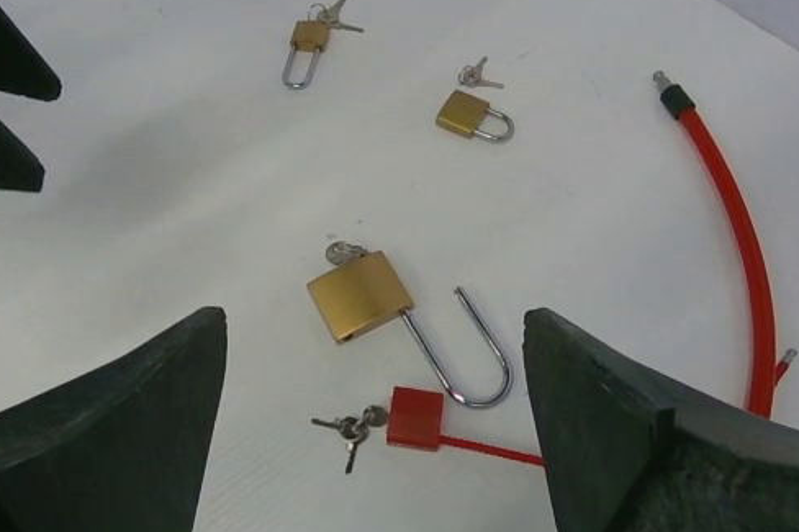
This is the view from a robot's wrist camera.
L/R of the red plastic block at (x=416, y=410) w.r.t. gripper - Right
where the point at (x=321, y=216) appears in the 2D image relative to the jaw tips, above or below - Above
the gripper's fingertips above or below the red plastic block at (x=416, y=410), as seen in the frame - Above
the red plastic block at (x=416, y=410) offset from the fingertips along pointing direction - 8.7 cm
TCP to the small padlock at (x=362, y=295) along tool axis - 16.2 cm
